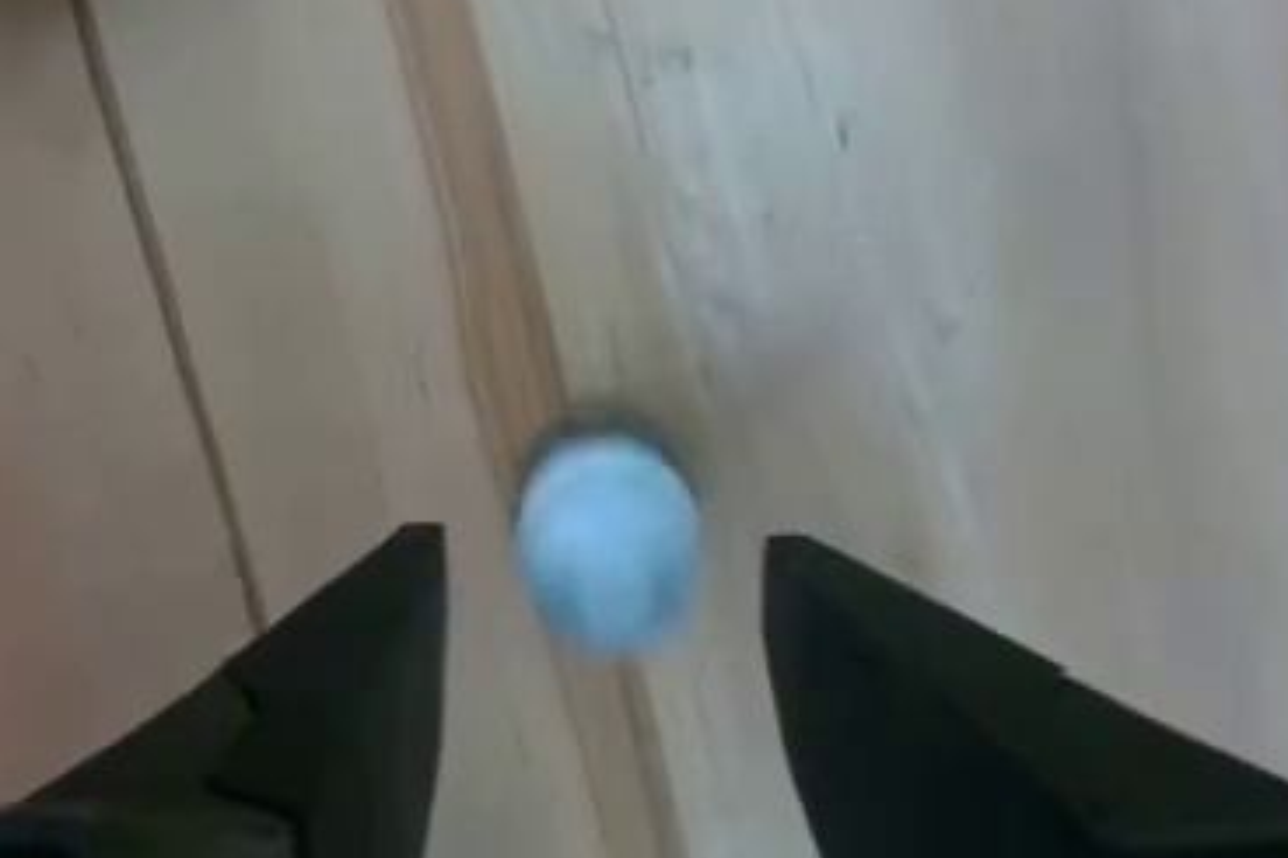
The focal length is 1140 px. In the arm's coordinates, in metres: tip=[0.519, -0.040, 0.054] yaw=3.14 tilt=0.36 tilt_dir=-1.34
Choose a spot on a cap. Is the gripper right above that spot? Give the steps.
Cap: at (607, 541)
Where the gripper would land: (609, 577)
Offset right in the picture ≈ -0.001 m
Offset up in the picture ≈ 0.006 m
Picture right, in the arm's axes = (cos(yaw), sin(yaw)) = (cos(3.14), sin(3.14)) = (-1.000, 0.002)
Picture up, in the arm's axes = (-sin(yaw), cos(yaw)) = (-0.002, -1.000)
Move = offset right × picture right + offset up × picture up = -0.001 × (-1.000, 0.002) + 0.006 × (-0.002, -1.000) = (0.001, -0.006) m
Target = tip + move = (0.519, -0.040) + (0.001, -0.006) = (0.520, -0.046) m
Distance to move = √(0.001² + (-0.006)²) = 0.006 m
Lined up (within 0.02 m)? 0.006 < 0.02, so yes
